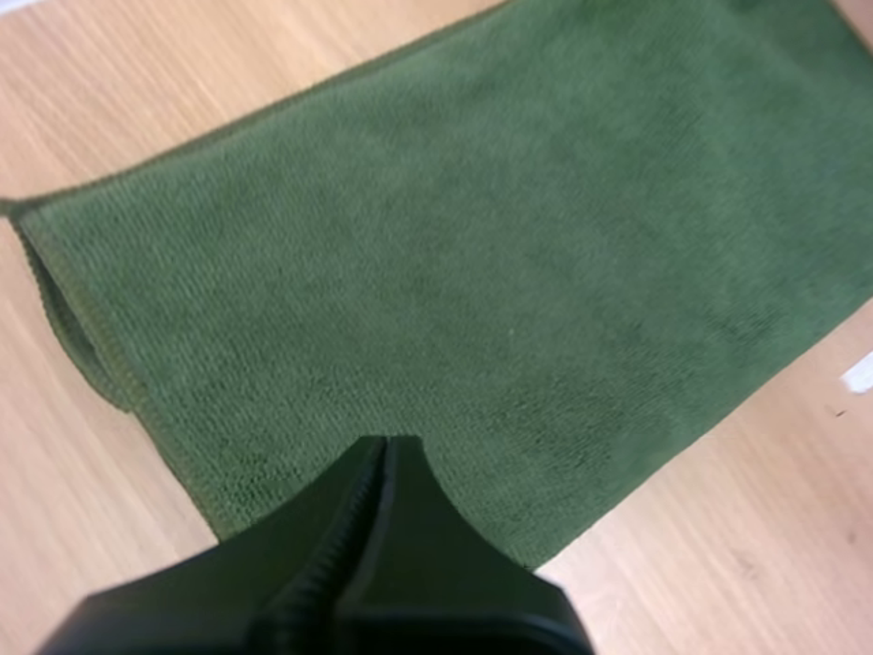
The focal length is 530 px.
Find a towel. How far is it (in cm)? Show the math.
Pixel: (478, 259)
Opposite edges: (404, 50), (596, 519)
Size in the image = √((596 − 404)² + (519 − 50)²) = 507 px
Real size ≈ 19.4 cm
Distance = focal length × real size ÷ size in the image = 530 × 19.4 ÷ 507 = 20.3 cm
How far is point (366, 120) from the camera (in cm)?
20.1
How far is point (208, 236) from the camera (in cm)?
17.9
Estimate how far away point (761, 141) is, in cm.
23.4
